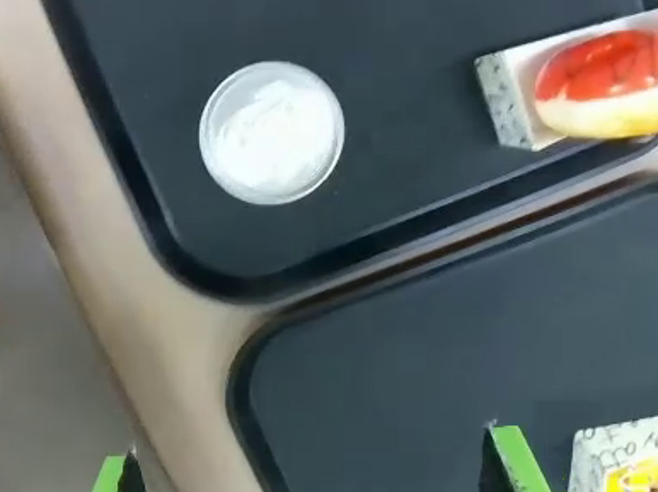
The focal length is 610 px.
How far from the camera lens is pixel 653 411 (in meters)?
0.392

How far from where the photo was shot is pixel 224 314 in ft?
1.168

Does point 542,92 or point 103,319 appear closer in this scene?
point 542,92

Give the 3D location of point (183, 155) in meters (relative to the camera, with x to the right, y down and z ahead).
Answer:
(-0.080, -0.051, 0.333)

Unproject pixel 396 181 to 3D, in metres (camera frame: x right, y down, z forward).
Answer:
(0.038, -0.037, 0.344)

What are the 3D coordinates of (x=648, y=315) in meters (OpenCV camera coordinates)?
(0.215, 0.043, 0.374)

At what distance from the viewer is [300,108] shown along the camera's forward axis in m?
0.220

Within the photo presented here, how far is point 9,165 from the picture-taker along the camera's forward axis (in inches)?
12.77

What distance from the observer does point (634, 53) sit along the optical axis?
25.7 centimetres

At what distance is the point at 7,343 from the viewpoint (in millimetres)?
350

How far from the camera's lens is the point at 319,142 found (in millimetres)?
224

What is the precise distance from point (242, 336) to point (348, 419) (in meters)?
0.086

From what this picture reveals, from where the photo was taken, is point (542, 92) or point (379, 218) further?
point (379, 218)

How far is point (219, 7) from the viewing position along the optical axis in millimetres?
316

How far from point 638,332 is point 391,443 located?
0.599 ft

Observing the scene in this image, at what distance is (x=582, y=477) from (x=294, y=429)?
0.660 ft

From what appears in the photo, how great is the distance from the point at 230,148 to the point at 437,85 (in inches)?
6.21

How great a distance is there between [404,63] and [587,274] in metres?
0.171

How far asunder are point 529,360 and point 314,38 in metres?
0.235

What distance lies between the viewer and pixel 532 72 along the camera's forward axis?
291 millimetres
